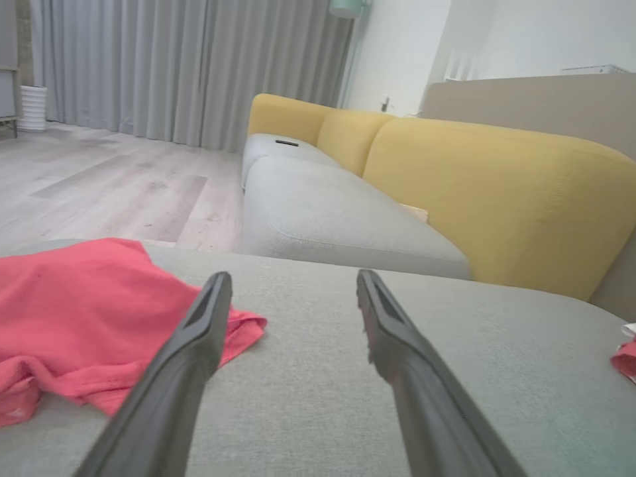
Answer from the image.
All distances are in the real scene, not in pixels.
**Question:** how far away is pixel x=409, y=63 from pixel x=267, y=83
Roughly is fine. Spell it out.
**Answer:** One hundred eighty-eight centimetres

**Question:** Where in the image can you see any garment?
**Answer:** x=67, y=324

